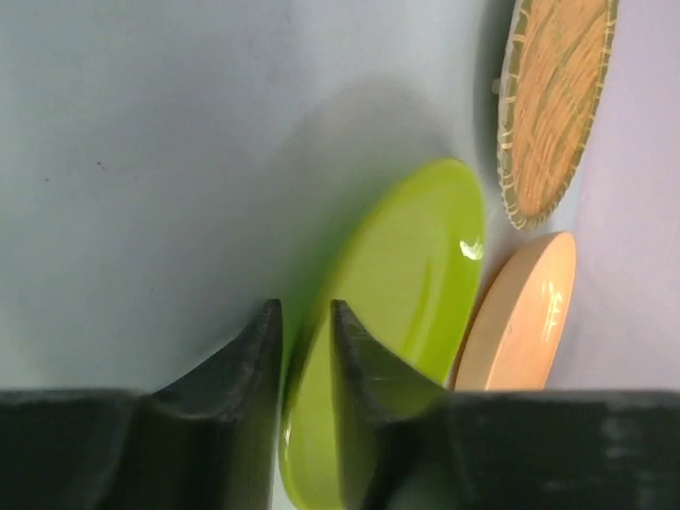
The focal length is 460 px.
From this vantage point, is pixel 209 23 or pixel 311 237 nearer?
pixel 209 23

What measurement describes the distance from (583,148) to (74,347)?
345mm

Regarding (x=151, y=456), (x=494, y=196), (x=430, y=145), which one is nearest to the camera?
(x=151, y=456)

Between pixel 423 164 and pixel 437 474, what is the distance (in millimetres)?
185

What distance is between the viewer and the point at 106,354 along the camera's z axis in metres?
0.107

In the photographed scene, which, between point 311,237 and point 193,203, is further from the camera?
point 311,237

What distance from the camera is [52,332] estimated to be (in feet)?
0.313

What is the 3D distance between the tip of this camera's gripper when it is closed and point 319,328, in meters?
0.013

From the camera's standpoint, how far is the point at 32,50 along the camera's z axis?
80 mm

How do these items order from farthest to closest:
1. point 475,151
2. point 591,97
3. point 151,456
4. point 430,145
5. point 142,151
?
point 591,97
point 475,151
point 430,145
point 142,151
point 151,456

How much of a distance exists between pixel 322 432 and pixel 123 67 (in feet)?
0.467

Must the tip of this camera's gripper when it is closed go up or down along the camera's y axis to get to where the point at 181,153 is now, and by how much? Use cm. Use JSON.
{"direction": "up", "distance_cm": 4.3}

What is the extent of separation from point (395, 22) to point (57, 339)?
0.486 ft

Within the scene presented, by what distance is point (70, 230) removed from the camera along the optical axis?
0.306 ft

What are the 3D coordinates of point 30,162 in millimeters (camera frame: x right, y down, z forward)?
(-60, -18, 84)

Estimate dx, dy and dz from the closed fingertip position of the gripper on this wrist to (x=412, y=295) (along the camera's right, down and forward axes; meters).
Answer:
(0.046, 0.001, 0.073)

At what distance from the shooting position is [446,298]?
9.51 inches

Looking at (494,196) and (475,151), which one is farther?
(494,196)

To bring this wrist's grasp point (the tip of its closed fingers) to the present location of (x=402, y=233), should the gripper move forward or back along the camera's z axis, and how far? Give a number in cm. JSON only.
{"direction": "forward", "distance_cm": 4.6}

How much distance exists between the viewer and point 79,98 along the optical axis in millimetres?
89

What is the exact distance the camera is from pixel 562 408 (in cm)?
3.4

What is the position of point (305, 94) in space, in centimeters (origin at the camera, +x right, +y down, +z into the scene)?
(-1.1, -4.9, 13.8)

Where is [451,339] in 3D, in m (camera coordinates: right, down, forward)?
(0.060, 0.046, 0.251)

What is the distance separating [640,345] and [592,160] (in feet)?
0.729

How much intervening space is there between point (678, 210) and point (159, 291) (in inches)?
18.93

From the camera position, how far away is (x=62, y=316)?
96 mm

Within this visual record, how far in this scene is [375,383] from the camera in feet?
0.271
